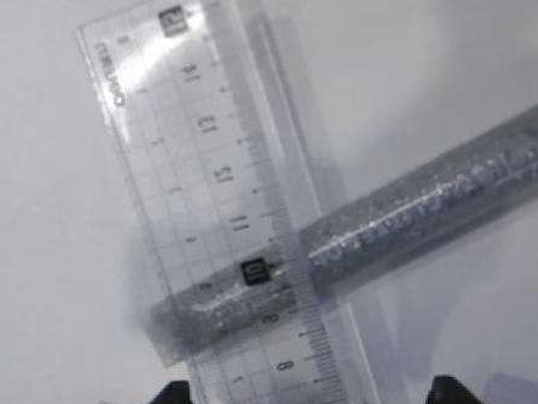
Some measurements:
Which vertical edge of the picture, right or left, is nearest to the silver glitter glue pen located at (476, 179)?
right
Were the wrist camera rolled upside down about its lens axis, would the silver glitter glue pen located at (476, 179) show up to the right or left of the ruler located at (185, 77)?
left
